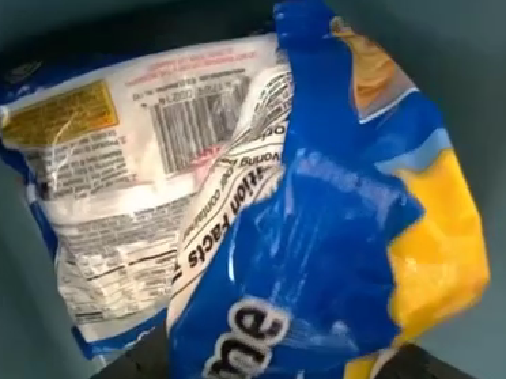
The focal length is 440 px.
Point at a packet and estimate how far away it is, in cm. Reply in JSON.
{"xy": [333, 251], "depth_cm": 5.5}
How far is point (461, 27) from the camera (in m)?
0.18
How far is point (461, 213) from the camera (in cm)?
6.1
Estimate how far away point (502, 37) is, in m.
0.19
